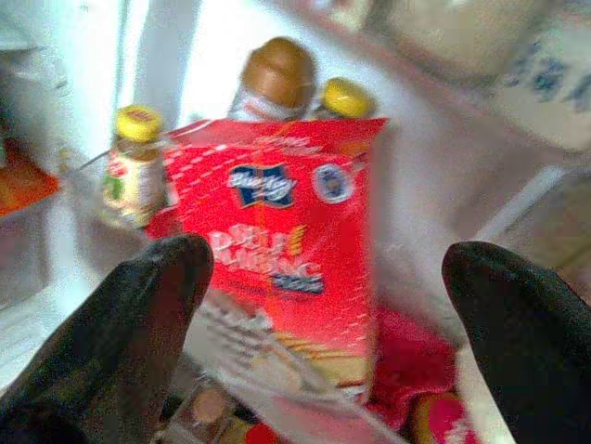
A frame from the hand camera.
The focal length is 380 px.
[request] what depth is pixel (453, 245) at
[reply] 9.9 cm
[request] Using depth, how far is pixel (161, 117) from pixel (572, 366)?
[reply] 32.8 cm
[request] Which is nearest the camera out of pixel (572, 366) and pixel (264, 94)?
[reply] Pixel (572, 366)
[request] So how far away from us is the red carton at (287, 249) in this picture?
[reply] 20.7 cm
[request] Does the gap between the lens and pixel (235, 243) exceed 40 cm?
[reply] No
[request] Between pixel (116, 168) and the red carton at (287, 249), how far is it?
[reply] 15.1 cm
